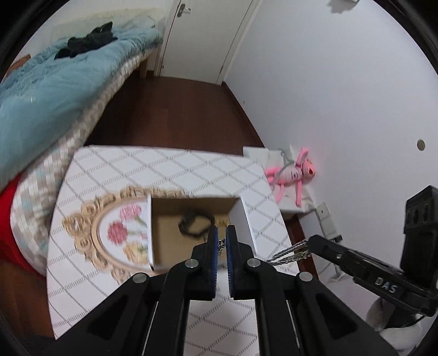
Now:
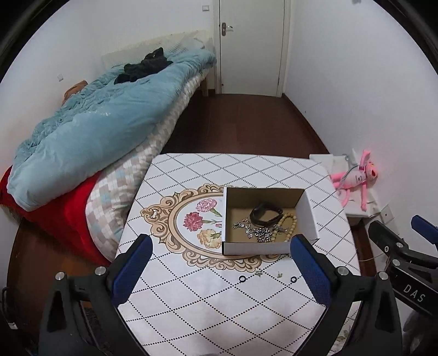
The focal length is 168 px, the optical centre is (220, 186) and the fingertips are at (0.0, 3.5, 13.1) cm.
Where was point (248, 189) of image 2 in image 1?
[176, 198]
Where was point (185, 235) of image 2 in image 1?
[110, 250]
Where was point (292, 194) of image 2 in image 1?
[225, 202]
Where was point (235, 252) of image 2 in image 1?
[165, 268]
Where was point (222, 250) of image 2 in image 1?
[151, 266]
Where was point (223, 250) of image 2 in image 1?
[152, 266]
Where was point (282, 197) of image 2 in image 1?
[214, 204]
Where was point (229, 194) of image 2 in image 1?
[154, 204]
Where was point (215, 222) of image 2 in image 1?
[140, 234]
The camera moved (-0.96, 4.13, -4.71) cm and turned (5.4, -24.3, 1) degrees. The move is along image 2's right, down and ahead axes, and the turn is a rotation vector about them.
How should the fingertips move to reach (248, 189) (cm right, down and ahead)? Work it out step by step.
Match in image 1: (176, 198)
Lens distortion: small
With the camera's turn undone = (176, 198) rotated by (-5.4, 24.3, -1) degrees = (249, 214)
Shift in y = 214 − 189 = 25 px
Pixels from centre = 214 − 186 = 28 px
Depth = (focal length × move down − pixels from centre × move ahead) / shift = (168 × 4.13 − 28 × (-4.71)) / 25 = (693.84 − (-131.88)) / 25 = 825.72 / 25 = 33.0 cm
Right of the camera ≈ 5.7 cm
Down from the camera ≈ 0.6 cm
From the fingertips = (right, down, depth) − fingertips = (5.7, 0.6, 33.0) − (0.0, 3.5, 13.1) = (5.7, -2.9, 19.9) cm
Between the fingers? no
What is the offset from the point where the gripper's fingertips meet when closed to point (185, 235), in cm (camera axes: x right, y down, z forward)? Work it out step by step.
Match in image 1: (110, 250)
Lens distortion: too large to triangulate
Depth by eye ≈ 33.9 cm
Right of the camera ≈ -7.3 cm
Down from the camera ≈ 10.5 cm
From the fingertips = (right, down, depth) − fingertips = (-7.3, 10.5, 33.9) − (0.0, 3.5, 13.1) = (-7.3, 7.0, 20.8) cm
Between the fingers? no
